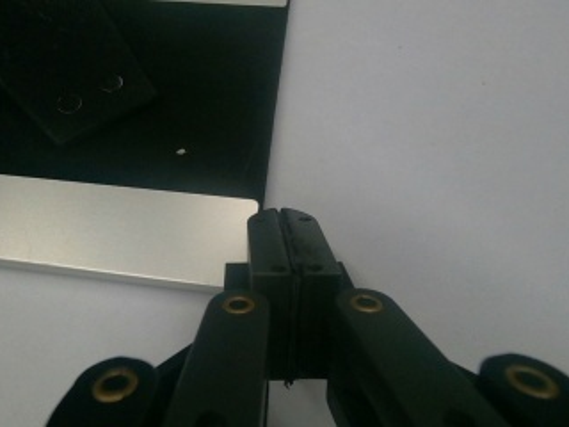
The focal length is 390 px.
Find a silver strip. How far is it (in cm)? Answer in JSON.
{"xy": [47, 228], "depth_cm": 10.1}
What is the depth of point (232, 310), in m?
0.065
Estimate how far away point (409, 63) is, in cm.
15.8
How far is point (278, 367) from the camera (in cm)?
7.4
